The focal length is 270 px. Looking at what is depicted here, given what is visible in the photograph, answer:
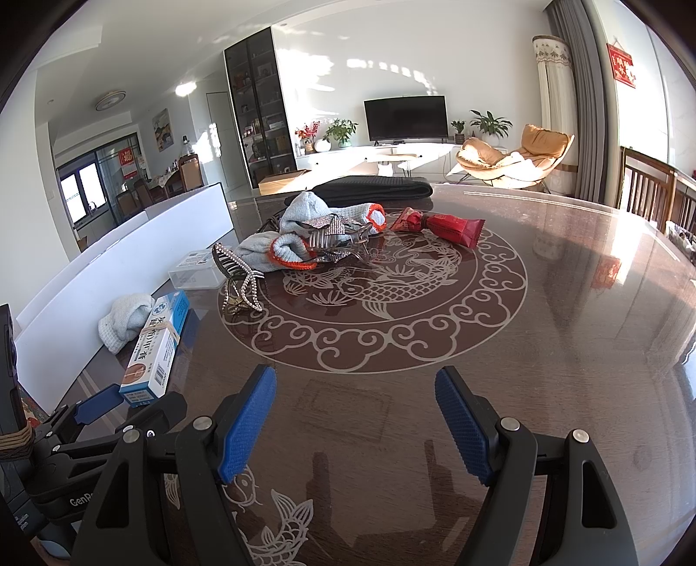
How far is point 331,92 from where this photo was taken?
8.198 feet

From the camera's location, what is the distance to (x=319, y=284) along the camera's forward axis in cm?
28.1

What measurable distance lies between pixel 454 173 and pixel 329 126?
1.583 meters

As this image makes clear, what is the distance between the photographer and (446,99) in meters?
2.152

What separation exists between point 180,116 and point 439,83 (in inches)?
165.42

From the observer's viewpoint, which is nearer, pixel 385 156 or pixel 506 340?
pixel 506 340

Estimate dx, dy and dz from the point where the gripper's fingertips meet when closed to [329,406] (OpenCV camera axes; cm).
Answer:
(-1.6, 3.3, 3.5)

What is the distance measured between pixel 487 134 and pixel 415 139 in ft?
2.652

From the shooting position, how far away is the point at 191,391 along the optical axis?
0.184 meters

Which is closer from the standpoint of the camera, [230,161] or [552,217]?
[552,217]

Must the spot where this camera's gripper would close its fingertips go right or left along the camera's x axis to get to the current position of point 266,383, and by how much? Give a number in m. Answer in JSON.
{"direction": "left", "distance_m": 0.037}

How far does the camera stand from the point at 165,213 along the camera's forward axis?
33.8 cm

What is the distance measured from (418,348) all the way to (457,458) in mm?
88

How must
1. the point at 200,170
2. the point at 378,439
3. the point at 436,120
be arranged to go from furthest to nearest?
the point at 200,170
the point at 436,120
the point at 378,439

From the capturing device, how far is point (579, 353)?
15.3 cm

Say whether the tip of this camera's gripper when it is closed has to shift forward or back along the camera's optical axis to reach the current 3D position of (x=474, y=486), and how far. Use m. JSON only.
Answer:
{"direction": "back", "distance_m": 0.024}

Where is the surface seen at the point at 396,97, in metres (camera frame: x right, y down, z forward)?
(0.478, -2.192, 2.285)

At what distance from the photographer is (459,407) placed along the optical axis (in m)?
0.083

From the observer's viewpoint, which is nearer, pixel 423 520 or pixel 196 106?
pixel 423 520

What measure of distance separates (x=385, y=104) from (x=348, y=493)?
10.518ft

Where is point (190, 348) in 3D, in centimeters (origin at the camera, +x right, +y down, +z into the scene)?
(-16.0, 4.8, 22.7)

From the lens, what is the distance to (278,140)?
296.7 cm

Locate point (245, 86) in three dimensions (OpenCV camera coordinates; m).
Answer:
(-1.451, -2.891, 2.565)

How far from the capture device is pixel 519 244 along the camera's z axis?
11.65 inches

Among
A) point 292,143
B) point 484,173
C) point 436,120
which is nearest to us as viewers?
point 484,173

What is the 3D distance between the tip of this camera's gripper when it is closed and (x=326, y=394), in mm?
55

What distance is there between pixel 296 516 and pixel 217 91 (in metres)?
5.515
